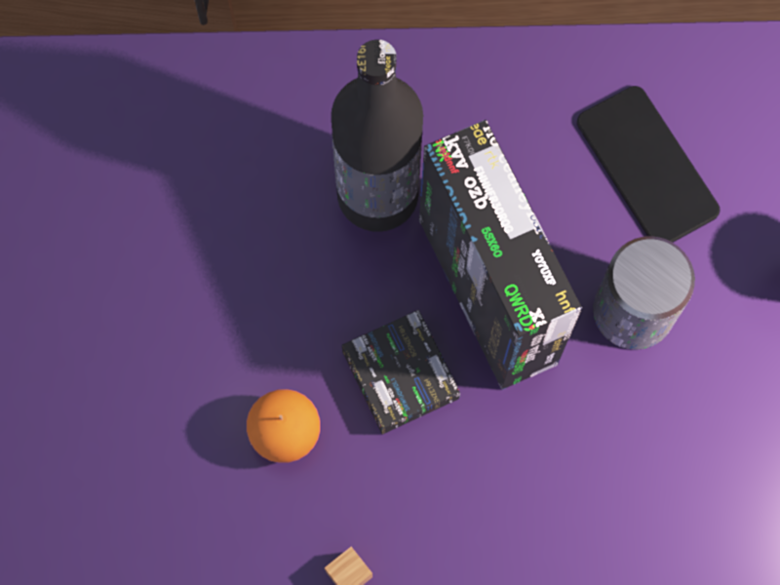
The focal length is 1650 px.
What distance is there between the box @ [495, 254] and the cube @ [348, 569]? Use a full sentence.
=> The 3D distance between the box @ [495, 254] and the cube @ [348, 569] comes to 0.31 m.
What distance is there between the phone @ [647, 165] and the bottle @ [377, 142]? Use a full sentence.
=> The 3D distance between the phone @ [647, 165] and the bottle @ [377, 142] comes to 0.32 m.
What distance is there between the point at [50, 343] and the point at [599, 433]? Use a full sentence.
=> The 3D distance between the point at [50, 343] and the point at [599, 433] comes to 0.50 m.
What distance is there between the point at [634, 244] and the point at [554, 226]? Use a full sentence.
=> The 3D distance between the point at [634, 244] and the point at [554, 226] comes to 0.13 m.
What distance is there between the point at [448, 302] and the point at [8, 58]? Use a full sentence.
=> The 3D distance between the point at [448, 302] and the point at [8, 58] comes to 0.48 m.
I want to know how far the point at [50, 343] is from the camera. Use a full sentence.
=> From where the picture was taken, the point at [50, 343] is about 1.49 m away.
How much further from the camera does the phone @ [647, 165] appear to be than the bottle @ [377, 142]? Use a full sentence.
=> The distance from the camera to the phone @ [647, 165] minus the distance to the bottle @ [377, 142] comes out to 0.20 m.
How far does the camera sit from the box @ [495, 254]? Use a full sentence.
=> Judging by eye, the box @ [495, 254] is 1.32 m from the camera.
